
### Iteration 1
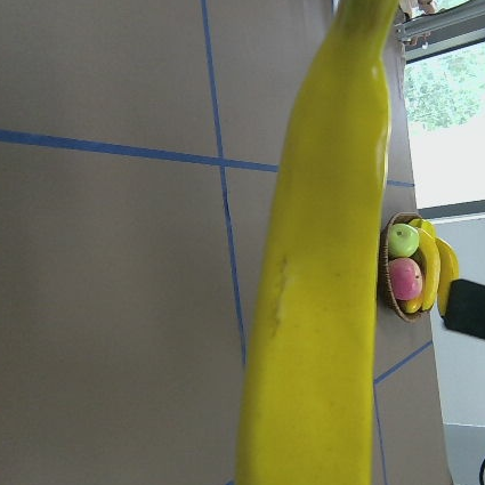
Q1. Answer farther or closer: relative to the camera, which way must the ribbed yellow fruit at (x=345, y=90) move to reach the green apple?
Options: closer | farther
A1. farther

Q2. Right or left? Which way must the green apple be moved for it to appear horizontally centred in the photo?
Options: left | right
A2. left

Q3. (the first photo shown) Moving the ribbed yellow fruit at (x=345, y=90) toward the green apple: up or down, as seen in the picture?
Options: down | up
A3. down


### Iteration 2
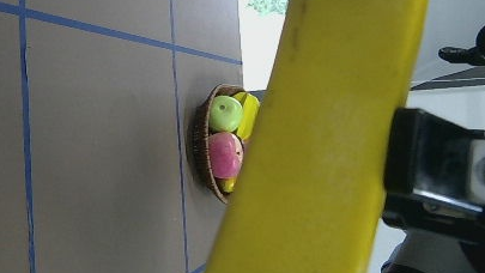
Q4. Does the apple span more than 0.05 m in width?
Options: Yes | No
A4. Yes

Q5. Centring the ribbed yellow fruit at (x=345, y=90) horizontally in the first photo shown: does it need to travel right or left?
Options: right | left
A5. left

